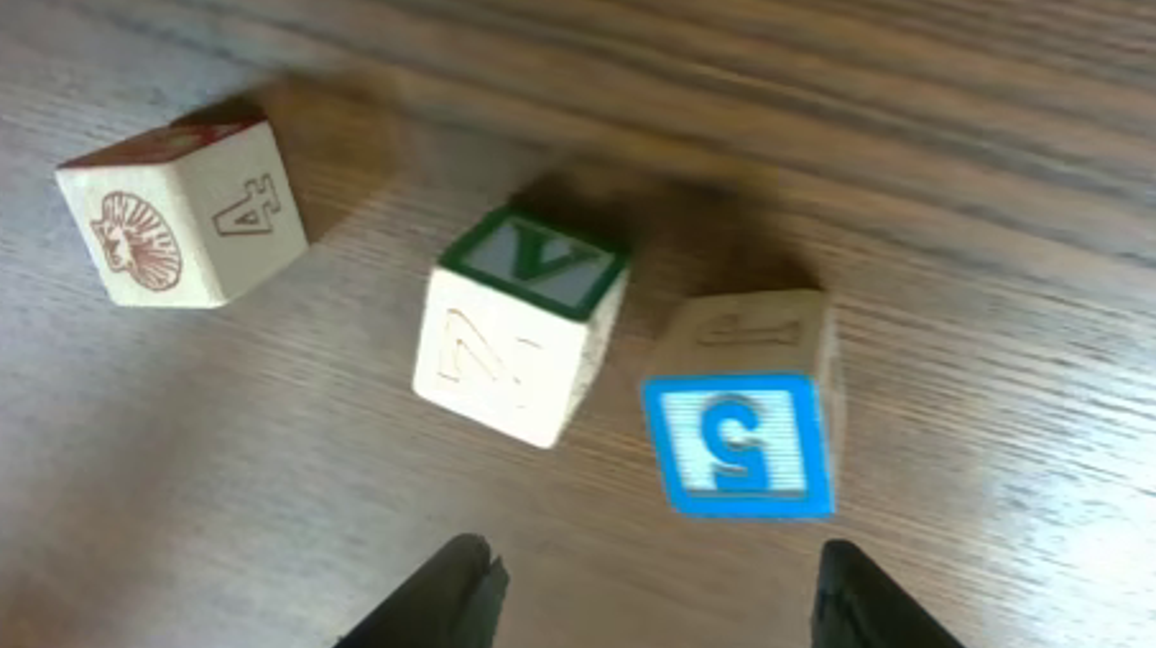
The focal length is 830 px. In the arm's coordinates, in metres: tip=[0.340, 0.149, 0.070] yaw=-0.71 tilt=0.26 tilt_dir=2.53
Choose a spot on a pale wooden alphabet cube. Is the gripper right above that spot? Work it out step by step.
Pale wooden alphabet cube: pixel (182, 202)
Going straight down, the gripper lands at: (730, 349)
Error right in the image ≈ -0.104 m
Error up in the image ≈ 0.017 m
Image right, in the arm's axes = (cos(yaw), sin(yaw)) = (cos(-0.71), sin(-0.71)) = (0.758, -0.652)
Image up, in the arm's axes = (-sin(yaw), cos(yaw)) = (0.652, 0.758)
Move = error right * image right + error up * image up = -0.104 * (0.758, -0.652) + 0.017 * (0.652, 0.758) = (-0.068, 0.081) m
Target = tip + move = (0.340, 0.149) + (-0.068, 0.081) = (0.272, 0.230) m
Distance to move = sqrt((-0.068)^2 + 0.081^2) = 0.106 m
Lined up (within 0.02 m)? 0.106 >= 0.02, so no
